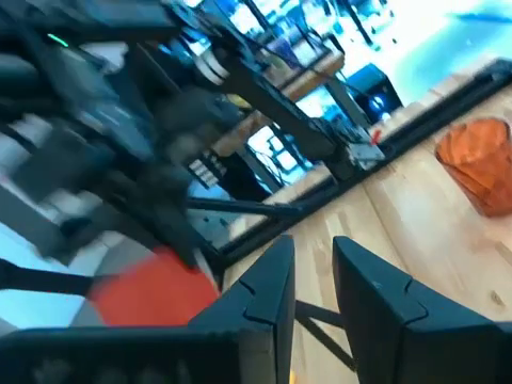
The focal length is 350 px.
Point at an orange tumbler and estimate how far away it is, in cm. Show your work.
Position in the image: (476, 142)
Opposite edges: (467, 123), (492, 216)
Span in pixels = sqrt((492 - 467)^2 + (216 - 123)^2) = 96 px
Physical span: about 13.1 cm
Depth = focal length * physical span / span in pixels = 350 * 13.1 / 96 = 47.8 cm
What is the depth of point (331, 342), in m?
0.483
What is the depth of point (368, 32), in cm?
431.4
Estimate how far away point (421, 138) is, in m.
0.700
